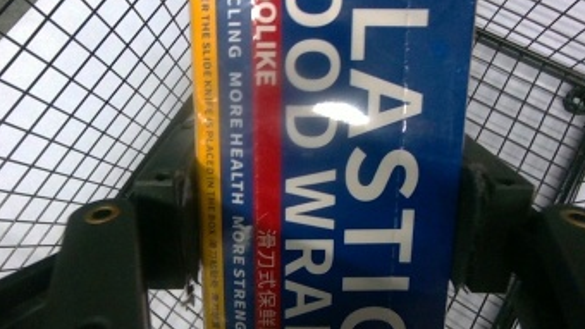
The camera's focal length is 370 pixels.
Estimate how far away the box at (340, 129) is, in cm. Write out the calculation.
Physical size ≈ 4.5 cm
Endpoints: (195, 129), (463, 129)
Apparent size = 463 - 195 = 268 px
Distance = focal length · physical size / apparent size = 370 · 4.5 / 268 = 6.2 cm
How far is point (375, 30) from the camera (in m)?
0.058
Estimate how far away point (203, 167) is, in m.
0.064
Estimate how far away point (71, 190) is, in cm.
22.1
